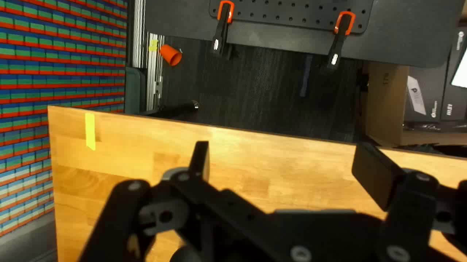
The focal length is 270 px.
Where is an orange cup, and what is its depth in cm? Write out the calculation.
Position in the image: (171, 56)
Opposite edges: (162, 45), (179, 62)
Size in pixels = sqrt((179 - 162)**2 + (62 - 45)**2) = 24 px
Physical size ~ 11.3 cm
Depth = focal length * physical size / size in pixels = 270 * 11.3 / 24 = 127.1 cm
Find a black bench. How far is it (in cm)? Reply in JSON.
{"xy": [412, 39], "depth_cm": 47.5}
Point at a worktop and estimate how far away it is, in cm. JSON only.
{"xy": [277, 163], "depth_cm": 56.4}
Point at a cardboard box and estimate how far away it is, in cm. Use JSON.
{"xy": [386, 98], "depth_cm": 82.7}
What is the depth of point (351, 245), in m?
0.081
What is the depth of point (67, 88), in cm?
96.0
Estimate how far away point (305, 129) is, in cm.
127.3
